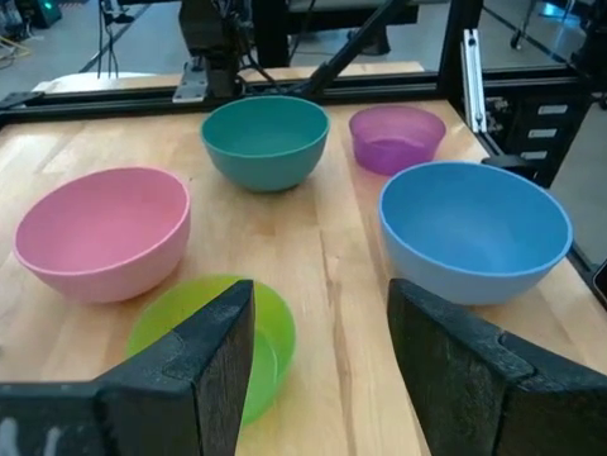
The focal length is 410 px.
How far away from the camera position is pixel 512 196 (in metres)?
0.38

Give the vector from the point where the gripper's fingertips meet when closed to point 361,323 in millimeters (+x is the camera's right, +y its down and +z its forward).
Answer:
(42, 59, 233)

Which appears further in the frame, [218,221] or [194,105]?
[194,105]

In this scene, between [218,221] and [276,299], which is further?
[218,221]

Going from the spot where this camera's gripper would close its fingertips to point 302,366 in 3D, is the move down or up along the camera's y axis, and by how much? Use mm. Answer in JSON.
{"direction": "down", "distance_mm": 86}

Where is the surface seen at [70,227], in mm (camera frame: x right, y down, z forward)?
(-224, -1, 381)

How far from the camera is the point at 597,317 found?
34.2 cm

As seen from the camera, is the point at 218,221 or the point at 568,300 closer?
the point at 568,300

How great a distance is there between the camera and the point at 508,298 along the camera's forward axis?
312mm

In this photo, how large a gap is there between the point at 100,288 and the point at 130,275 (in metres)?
0.02

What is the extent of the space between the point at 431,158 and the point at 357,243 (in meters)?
0.17

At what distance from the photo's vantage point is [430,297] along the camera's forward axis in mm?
95

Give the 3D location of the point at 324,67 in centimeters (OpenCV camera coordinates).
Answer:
(3.1, -24.5, 63.3)

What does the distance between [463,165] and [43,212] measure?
389mm

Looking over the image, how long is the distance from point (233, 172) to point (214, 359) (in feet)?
1.26

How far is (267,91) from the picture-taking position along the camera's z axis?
0.67 m

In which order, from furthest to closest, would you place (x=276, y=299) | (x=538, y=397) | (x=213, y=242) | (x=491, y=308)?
(x=213, y=242), (x=491, y=308), (x=276, y=299), (x=538, y=397)

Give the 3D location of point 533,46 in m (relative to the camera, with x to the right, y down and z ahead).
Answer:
(1.676, -1.328, 3.061)

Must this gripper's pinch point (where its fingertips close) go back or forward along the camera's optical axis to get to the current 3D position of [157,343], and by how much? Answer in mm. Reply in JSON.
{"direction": "back", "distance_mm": 41}

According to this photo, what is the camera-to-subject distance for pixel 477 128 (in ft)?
1.92

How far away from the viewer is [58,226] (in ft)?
1.22

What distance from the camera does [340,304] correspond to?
358 millimetres

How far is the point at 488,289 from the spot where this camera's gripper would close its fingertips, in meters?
0.23

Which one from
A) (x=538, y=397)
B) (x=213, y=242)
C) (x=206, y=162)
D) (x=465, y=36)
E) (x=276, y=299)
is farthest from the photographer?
(x=465, y=36)

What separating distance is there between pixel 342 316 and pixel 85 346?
0.21 meters

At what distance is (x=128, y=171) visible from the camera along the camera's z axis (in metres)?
0.40

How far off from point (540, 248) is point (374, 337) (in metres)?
0.15
